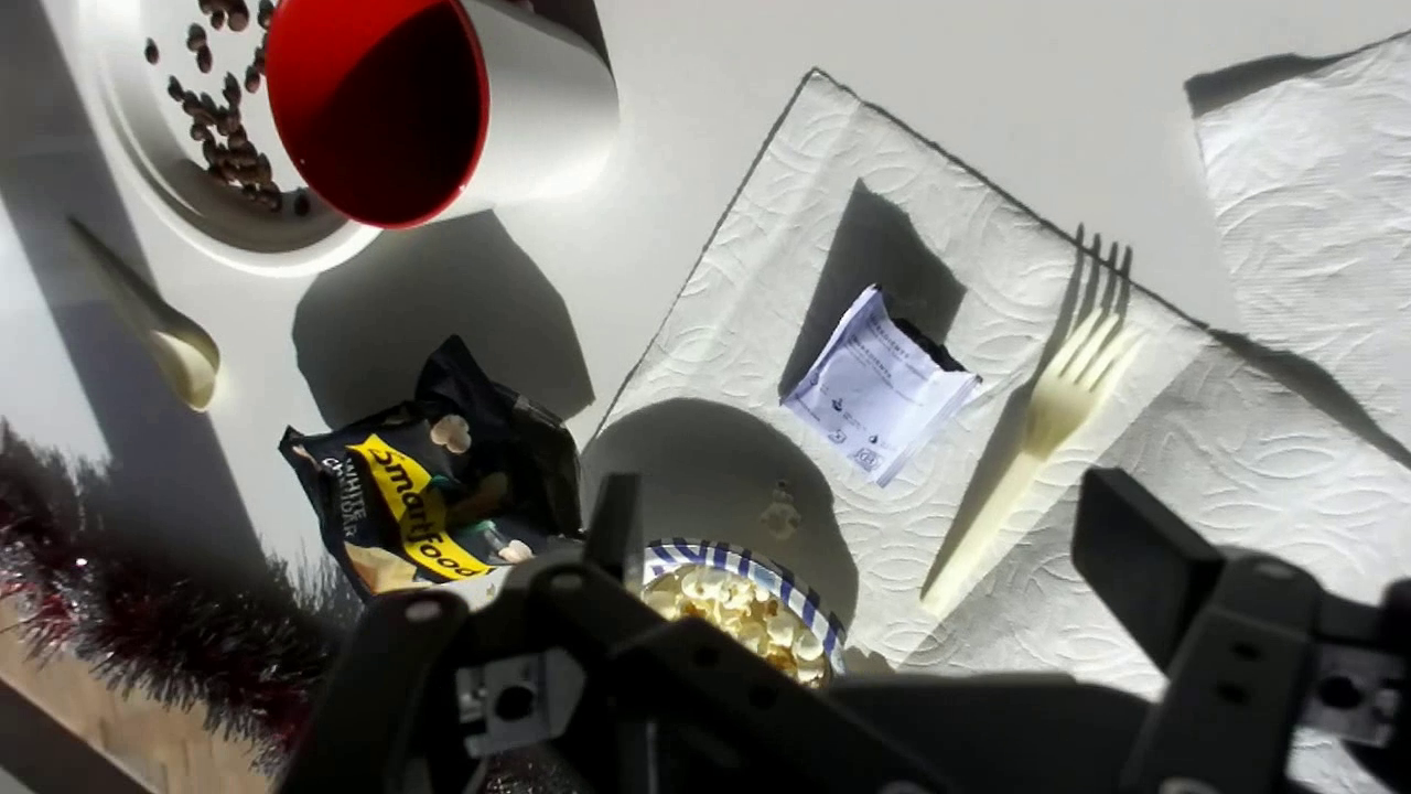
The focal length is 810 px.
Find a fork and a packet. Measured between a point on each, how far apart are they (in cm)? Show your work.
Fork: pixel (1047, 436), depth ≈ 34.0 cm
Packet: pixel (882, 386), depth ≈ 34.0 cm
Difference in the image plane ≈ 7.2 cm
Depth difference = 34.0 − 34.0 = 0.0 cm
Total distance = √(difference in the image plane² + depth difference²) = √(7.2² + 0.0²) = 7.2 cm
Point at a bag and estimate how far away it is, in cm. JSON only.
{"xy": [440, 495], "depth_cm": 40.0}
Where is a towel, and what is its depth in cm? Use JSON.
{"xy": [762, 265], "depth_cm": 36.5}
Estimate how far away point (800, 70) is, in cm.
33.9
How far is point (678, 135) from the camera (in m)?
0.36
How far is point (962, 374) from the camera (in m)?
0.33
